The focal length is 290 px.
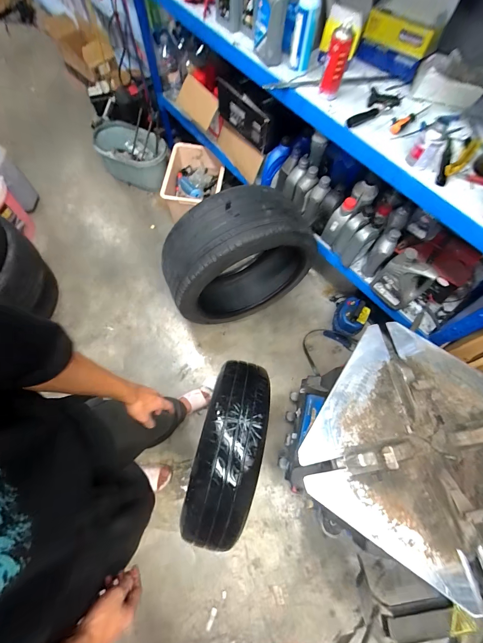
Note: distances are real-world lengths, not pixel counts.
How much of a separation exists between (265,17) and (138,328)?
4.432ft

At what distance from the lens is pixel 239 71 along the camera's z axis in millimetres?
1224

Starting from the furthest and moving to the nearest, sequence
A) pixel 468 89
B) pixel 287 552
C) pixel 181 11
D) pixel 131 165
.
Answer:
pixel 131 165 > pixel 181 11 > pixel 287 552 > pixel 468 89

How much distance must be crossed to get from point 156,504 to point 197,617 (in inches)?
16.88

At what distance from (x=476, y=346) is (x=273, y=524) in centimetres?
114.0

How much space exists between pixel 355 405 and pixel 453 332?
24.78 inches

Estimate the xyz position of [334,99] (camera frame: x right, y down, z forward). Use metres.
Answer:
(0.323, -0.769, 0.987)

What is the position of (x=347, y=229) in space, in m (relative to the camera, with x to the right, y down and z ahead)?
(0.429, -0.374, 1.154)

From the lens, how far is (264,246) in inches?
39.61

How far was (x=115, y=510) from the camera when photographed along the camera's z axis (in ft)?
1.84

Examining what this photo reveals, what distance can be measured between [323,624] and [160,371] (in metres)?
1.22

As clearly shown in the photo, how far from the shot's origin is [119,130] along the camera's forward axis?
1.87 metres

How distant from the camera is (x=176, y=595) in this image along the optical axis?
113.3cm

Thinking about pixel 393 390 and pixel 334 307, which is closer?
pixel 393 390

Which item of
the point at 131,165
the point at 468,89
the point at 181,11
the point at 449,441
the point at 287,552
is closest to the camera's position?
the point at 449,441

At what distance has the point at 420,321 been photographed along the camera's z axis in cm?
121.0

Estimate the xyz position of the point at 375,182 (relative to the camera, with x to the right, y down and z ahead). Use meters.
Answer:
(0.550, -0.569, 1.170)

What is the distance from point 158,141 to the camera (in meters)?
1.79

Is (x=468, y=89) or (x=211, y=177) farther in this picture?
(x=211, y=177)

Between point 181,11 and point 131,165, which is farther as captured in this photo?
point 131,165

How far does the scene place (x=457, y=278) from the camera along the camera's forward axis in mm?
1198

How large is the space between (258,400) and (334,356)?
79.9 cm

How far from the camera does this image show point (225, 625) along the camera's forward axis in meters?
1.10
